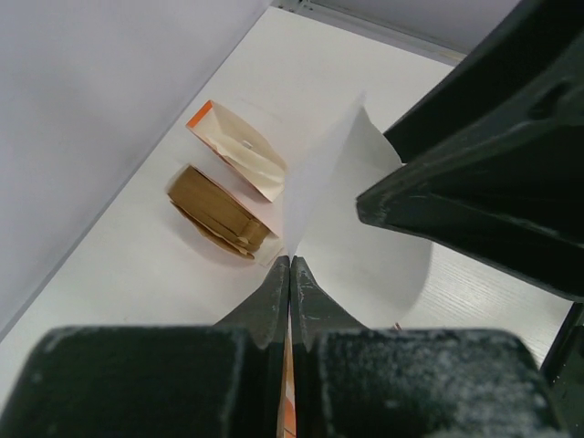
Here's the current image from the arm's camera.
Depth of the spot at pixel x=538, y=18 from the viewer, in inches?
About 4.1 in
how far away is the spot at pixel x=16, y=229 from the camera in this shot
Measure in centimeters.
About 56.3 cm
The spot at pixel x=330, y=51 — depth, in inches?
About 26.2 in
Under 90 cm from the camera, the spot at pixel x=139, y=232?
Yes
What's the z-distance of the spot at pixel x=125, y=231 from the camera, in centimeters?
About 63.7 cm
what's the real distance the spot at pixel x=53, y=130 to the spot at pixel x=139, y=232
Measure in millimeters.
About 205 mm
